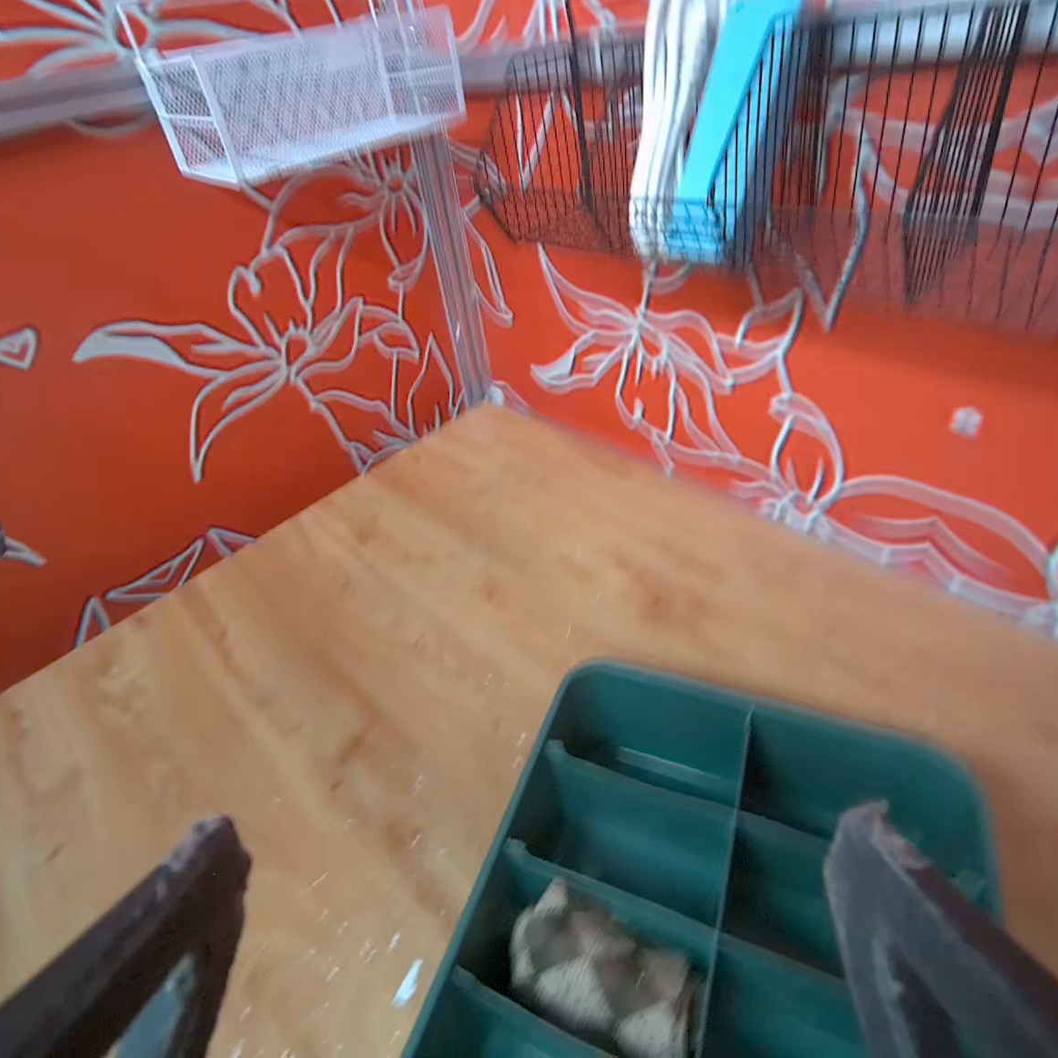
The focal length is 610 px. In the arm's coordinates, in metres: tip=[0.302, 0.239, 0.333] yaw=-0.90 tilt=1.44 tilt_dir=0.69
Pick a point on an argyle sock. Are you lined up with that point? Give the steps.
Argyle sock: pixel (595, 968)
Spot straight below the gripper: below the image
Gap right in the image ≈ -0.010 m
Gap up in the image ≈ 0.074 m
Image right, in the arm's axes = (cos(yaw), sin(yaw)) = (cos(-0.90), sin(-0.90)) = (0.622, -0.783)
Image up, in the arm's axes = (-sin(yaw), cos(yaw)) = (0.783, 0.622)
Move = gap right * image right + gap up * image up = -0.010 * (0.622, -0.783) + 0.074 * (0.783, 0.622) = (0.052, 0.054) m
Target = tip + move = (0.302, 0.239) + (0.052, 0.054) = (0.354, 0.293) m
Length of the move = sqrt(0.052^2 + 0.054^2) = 0.075 m
Lined up (within 0.02 m)? 0.075 >= 0.02, so no
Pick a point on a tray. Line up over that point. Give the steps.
Tray: pixel (652, 742)
Spot straight below the gripper: below the image
Gap right in the image ≈ 0.039 m
Gap up in the image ≈ 0.210 m
Image right, in the arm's axes = (cos(yaw), sin(yaw)) = (cos(-0.90), sin(-0.90)) = (0.622, -0.783)
Image up, in the arm's axes = (-sin(yaw), cos(yaw)) = (0.783, 0.622)
Move = gap right * image right + gap up * image up = 0.039 * (0.622, -0.783) + 0.210 * (0.783, 0.622) = (0.189, 0.100) m
Target = tip + move = (0.302, 0.239) + (0.189, 0.100) = (0.491, 0.339) m
Length of the move = sqrt(0.189^2 + 0.100^2) = 0.214 m
Lined up to begin with (within 0.02 m)? 0.214 >= 0.02, so no
